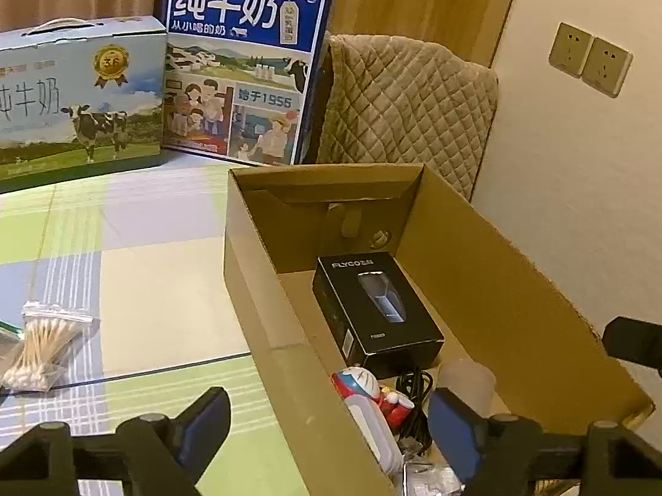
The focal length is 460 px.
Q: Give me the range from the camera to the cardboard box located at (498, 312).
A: Approximately 408 mm.
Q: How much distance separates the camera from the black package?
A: Approximately 395 mm.
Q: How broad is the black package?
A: Approximately 89 mm.
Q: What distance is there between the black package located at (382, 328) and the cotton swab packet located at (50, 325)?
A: Approximately 297 mm.
